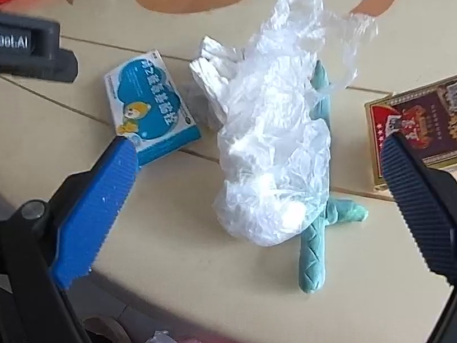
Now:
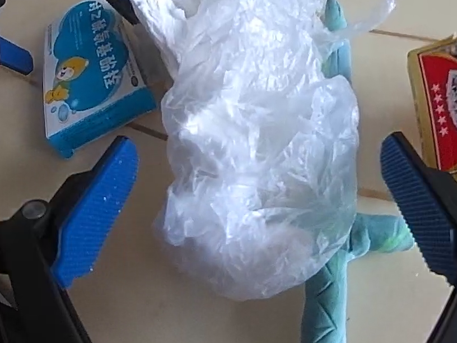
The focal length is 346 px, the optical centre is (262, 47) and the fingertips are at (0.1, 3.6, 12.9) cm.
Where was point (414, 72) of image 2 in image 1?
[367, 115]
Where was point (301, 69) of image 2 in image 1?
[298, 115]
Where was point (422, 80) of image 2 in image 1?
[371, 121]
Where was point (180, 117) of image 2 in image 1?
[230, 142]
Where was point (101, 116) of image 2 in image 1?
[165, 143]
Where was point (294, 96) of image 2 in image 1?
[294, 130]
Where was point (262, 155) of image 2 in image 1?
[276, 162]
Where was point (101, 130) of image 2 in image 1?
[163, 153]
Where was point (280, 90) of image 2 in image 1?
[286, 127]
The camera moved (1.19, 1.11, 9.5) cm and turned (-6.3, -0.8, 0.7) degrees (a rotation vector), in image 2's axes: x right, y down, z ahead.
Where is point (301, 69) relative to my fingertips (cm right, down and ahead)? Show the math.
In image 1: (298, 115)
Lens distortion: small
With the camera's turn undone = (298, 115) rotated by (6.3, 0.8, -0.7) degrees = (303, 76)
Parallax in y = 76 − 69 = 7 px, too small to triangulate
Depth ≈ 11.7 cm
Right of the camera = (x − centre x) × depth ÷ focal length = (301 − 262) × 11.7 ÷ 346 = 1.3 cm
Down from the camera = (y − centre y) × depth ÷ focal length = (69 − 47) × 11.7 ÷ 346 = 0.7 cm
From the fingertips = (right, down, depth) − fingertips = (1.3, 0.7, 11.7) − (0.1, 3.6, 12.9) = (1.2, -2.9, -1.2) cm
If I closed now, would that point be between the fingertips? no
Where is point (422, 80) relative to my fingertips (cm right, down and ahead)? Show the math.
In image 1: (371, 121)
Lens distortion: noticeable, but triangulation still works here
With the camera's turn undone = (371, 121) rotated by (6.3, 0.8, -0.7) degrees = (375, 81)
Parallax in x = 375 − 422 = -47 px
Pixels from centre = 375 − 262 = 113 px
Depth = (focal length × move right − pixels from centre × move ahead) ÷ parallax = (346 × 1.19 − 113 × 9.5) ÷ (-47) = (411.74 − 1073.5) ÷ (-47) = -661.76 ÷ (-47) = 14.1 cm
Right of the camera ≈ 7.0 cm
Down from the camera ≈ 1.4 cm
From the fingertips = (right, down, depth) − fingertips = (7.0, 1.4, 14.1) − (0.1, 3.6, 12.9) = (6.9, -2.2, 1.2) cm
If I closed now, would that point be between the fingertips? no
